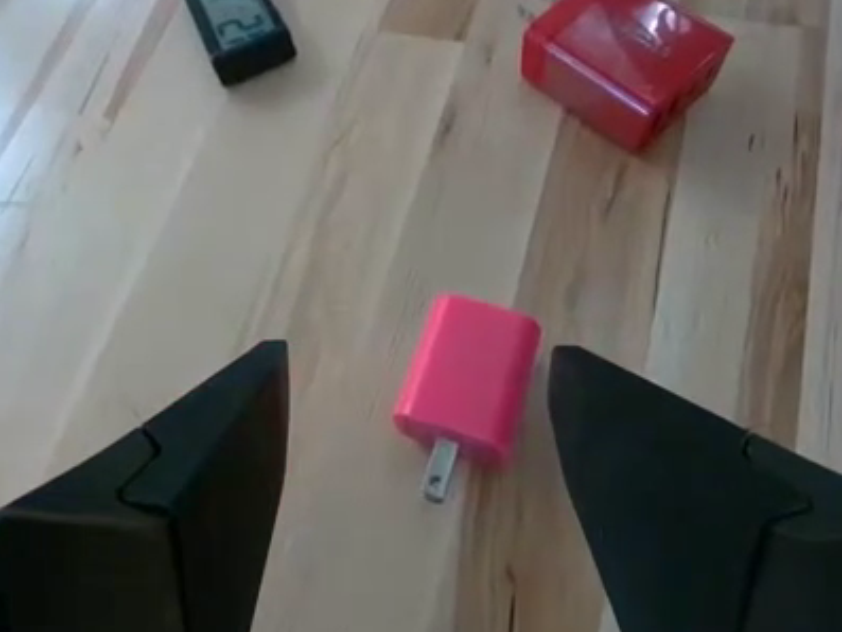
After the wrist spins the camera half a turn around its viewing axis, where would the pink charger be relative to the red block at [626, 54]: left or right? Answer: right
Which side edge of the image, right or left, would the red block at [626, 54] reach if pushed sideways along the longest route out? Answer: left
